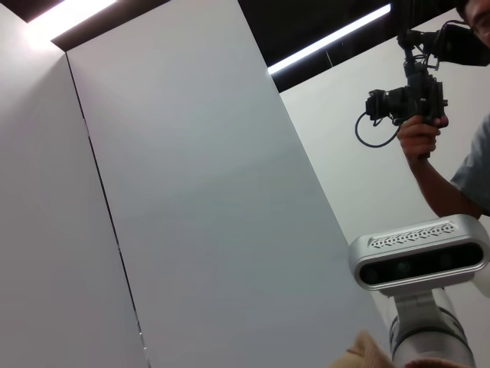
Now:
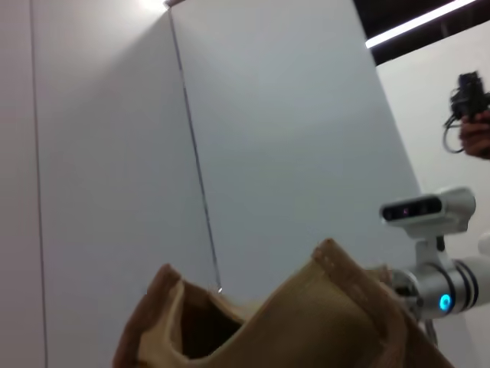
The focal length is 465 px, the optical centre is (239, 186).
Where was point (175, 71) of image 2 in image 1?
[78, 120]
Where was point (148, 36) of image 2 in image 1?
[45, 85]
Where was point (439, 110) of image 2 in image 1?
[335, 135]
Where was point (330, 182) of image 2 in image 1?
[255, 226]
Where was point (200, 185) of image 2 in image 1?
[117, 241]
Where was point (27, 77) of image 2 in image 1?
out of view
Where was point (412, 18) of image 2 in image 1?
[299, 49]
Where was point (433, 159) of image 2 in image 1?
[334, 181]
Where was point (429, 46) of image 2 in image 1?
[319, 75]
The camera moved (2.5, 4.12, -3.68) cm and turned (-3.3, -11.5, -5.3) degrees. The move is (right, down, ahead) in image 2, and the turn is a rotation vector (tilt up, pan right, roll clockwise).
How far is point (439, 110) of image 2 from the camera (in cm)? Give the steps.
In image 1: (335, 135)
Lens distortion: small
With the camera's turn undone = (335, 135) rotated by (3.3, 11.5, 5.3) degrees = (445, 118)
Disparity in y = 118 - 110 = 8 px, too small to triangulate
Estimated depth: about 268.2 cm
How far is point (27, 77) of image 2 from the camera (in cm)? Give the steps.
In image 1: out of view, so can't triangulate
Estimated depth: about 67.0 cm
